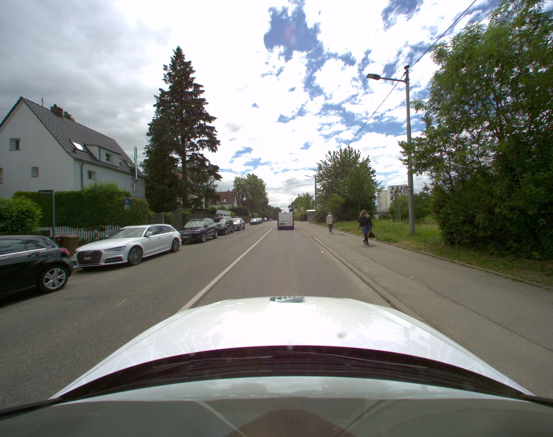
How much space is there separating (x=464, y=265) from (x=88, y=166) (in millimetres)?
27384

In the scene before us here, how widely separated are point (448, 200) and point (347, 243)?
459cm

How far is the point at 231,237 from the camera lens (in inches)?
696

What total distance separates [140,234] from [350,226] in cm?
1557

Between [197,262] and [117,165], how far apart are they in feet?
75.9

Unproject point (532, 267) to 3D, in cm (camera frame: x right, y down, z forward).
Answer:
(598, 114, 484)

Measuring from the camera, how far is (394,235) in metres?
11.3

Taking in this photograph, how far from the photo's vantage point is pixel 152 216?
671 inches

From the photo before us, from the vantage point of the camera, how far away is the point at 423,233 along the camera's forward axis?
1028cm

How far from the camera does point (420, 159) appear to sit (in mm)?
8241

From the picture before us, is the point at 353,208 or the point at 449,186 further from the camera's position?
the point at 353,208

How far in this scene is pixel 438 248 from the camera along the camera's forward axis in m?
7.17

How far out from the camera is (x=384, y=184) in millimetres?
25407

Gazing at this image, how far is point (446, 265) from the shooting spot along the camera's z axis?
571cm

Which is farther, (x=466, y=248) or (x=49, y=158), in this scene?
(x=49, y=158)

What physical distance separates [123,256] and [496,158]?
11804 mm

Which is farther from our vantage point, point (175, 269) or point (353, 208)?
point (353, 208)

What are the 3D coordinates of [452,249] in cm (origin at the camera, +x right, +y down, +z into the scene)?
(616, 106, 732)

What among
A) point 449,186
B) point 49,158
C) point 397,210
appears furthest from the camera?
point 397,210

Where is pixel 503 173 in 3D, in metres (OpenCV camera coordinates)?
(6.29, -1.22, 5.71)

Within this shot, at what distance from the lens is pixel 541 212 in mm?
4832

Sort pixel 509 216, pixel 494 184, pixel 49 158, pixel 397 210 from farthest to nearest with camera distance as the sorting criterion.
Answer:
pixel 397 210
pixel 49 158
pixel 494 184
pixel 509 216

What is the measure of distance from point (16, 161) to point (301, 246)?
25.5 metres
